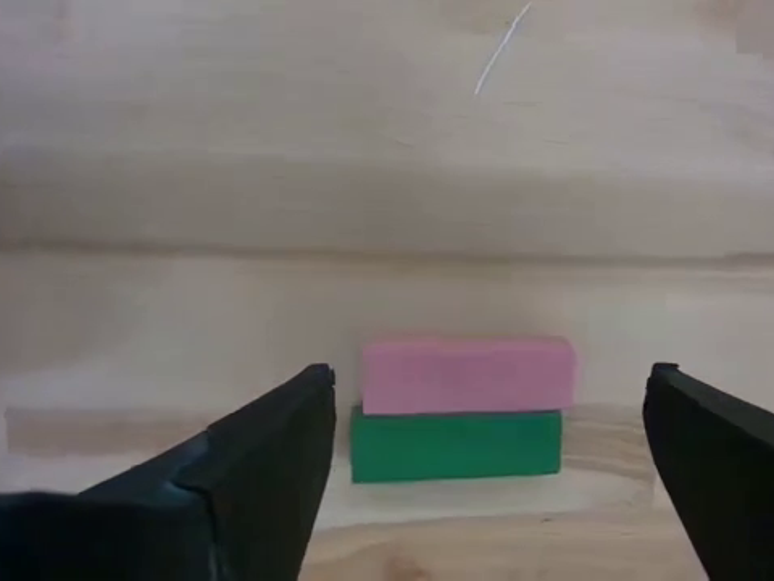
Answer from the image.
What's the horizontal offset of the green block at x=453, y=447 from the tool tip in this view? Answer in a sentence.

My estimate is 0.7 cm to the left.

The green block at x=453, y=447 — how far ahead of the fingertips along the approach axis? Tell me briefly.

About 5.7 cm.

How far is the pink block at x=466, y=375 from the end effector fingertips? Tell me briefly.

Around 8.0 cm to the pink block at x=466, y=375.

